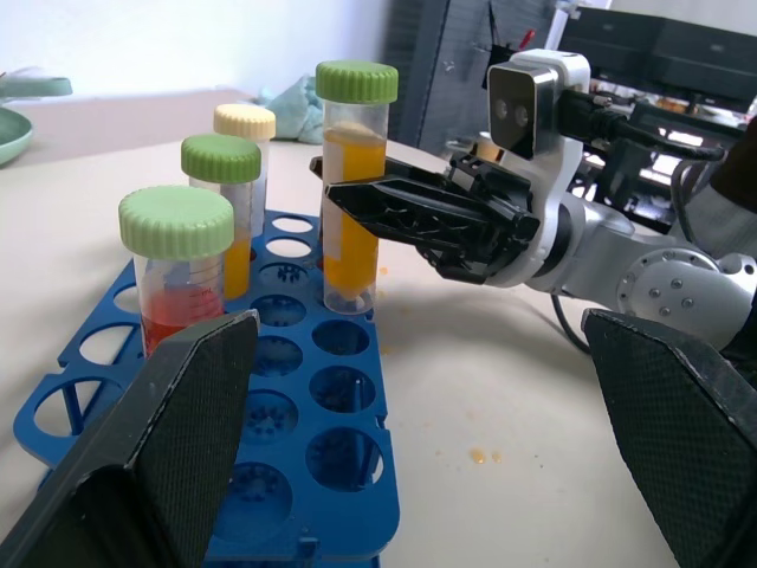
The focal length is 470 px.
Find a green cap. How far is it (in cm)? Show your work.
Position in the image: (169, 221)
Edges: (120, 223), (233, 223)
Apparent size = 233 - 120 = 113 px
Real size ~ 3.4 cm
Depth = focal length * real size / apparent size = 470 * 3.4 / 113 = 14.1 cm
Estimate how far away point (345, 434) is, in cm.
18.2
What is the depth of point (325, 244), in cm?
23.0
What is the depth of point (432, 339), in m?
0.312
